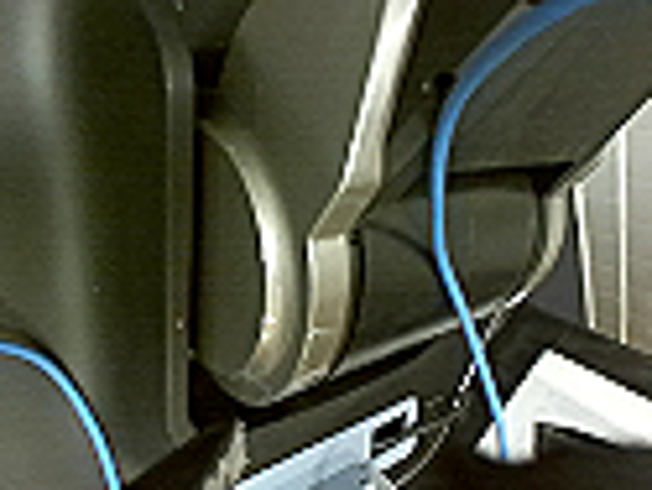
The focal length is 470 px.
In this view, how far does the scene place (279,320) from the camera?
15.4 centimetres

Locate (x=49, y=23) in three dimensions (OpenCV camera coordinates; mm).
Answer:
(-99, -79, 162)

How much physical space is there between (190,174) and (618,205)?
54.34 inches

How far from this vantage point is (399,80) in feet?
0.417

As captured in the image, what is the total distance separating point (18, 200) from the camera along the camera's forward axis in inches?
6.59

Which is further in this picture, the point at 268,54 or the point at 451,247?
the point at 451,247

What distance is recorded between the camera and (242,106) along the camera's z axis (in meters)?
0.159

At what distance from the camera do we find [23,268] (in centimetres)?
17.3

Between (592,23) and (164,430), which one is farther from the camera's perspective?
(164,430)

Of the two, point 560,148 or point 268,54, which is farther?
point 560,148

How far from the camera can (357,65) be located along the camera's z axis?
0.414 ft

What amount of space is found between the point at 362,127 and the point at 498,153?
0.191 feet

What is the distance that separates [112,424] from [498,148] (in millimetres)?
196

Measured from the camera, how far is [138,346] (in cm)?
19.2

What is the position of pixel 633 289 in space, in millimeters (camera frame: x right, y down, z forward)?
(928, 135, 1466)

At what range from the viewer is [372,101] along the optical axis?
12.6cm

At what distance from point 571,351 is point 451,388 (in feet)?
1.794

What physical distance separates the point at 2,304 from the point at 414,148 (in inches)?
6.34

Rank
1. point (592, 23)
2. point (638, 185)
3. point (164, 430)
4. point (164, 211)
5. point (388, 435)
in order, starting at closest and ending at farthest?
point (592, 23) → point (164, 211) → point (164, 430) → point (388, 435) → point (638, 185)

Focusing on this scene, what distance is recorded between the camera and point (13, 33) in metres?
0.157

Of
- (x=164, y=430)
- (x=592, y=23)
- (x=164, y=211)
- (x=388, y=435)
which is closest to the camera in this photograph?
(x=592, y=23)

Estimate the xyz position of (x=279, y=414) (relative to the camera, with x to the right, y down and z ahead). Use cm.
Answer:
(-2.5, 9.1, 24.8)
